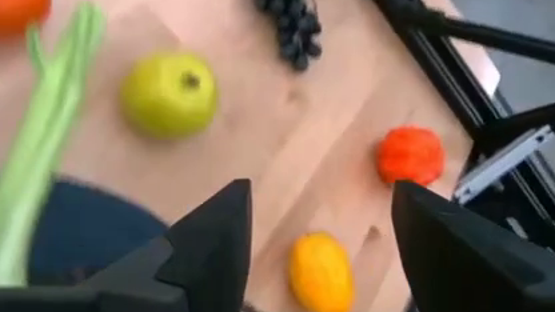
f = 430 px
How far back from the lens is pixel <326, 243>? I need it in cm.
38.7 cm
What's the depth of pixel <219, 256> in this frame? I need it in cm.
7.6 cm
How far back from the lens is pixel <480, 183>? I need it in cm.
59.1 cm
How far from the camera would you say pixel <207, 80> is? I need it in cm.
32.9 cm
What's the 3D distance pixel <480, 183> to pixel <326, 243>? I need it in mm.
314 mm
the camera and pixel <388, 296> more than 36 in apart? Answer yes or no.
No
